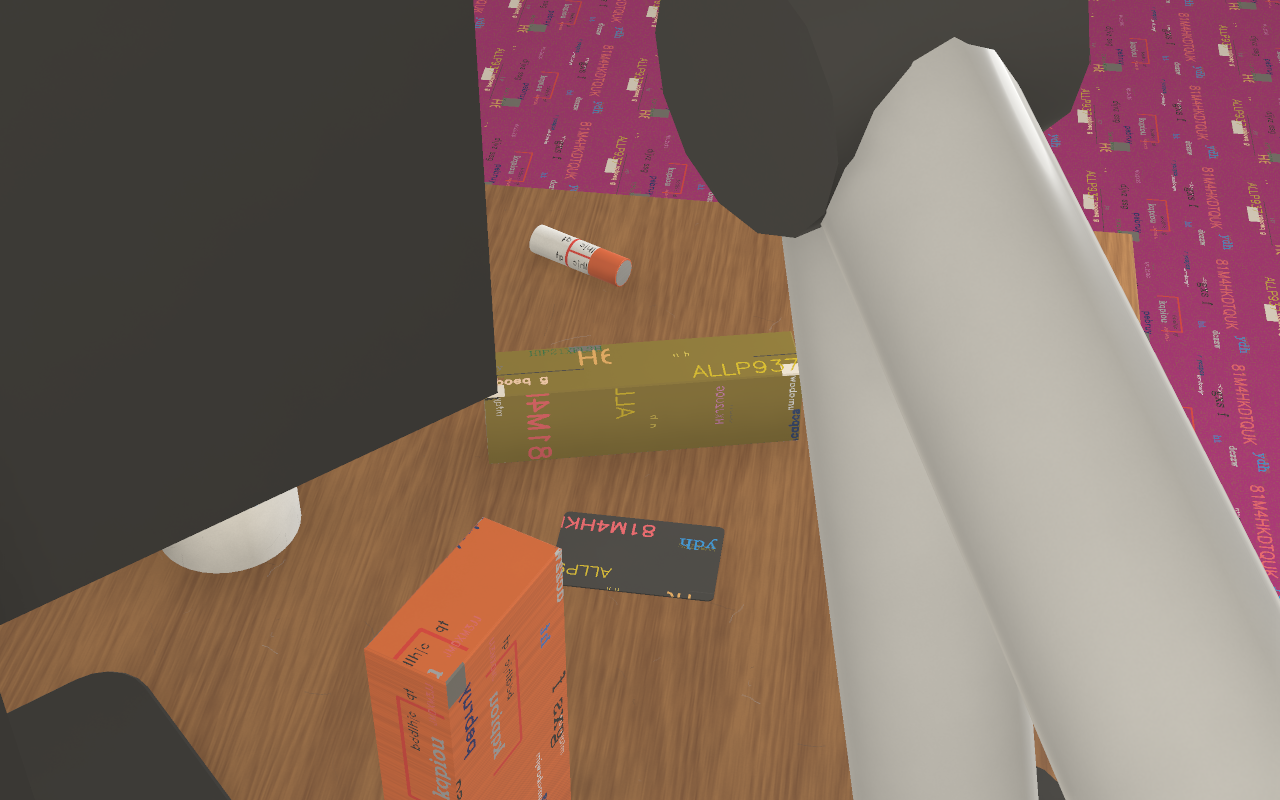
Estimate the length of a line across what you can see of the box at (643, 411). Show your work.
Physical size: about 6.0 cm
Endpoints: (638, 342), (646, 451)
Apparent size = sqrt((646 - 638)^2 + (451 - 342)^2) = 109 px
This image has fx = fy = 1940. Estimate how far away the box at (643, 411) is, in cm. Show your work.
Depth = focal length * physical size / apparent size = 1940 * 6.0 / 109 = 106.8 cm
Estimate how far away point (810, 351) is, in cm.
57.3
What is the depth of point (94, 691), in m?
0.929
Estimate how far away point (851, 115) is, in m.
0.497
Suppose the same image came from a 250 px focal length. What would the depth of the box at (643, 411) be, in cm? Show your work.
Depth = focal length * physical size / apparent size = 250 * 6.0 / 109 = 13.8 cm
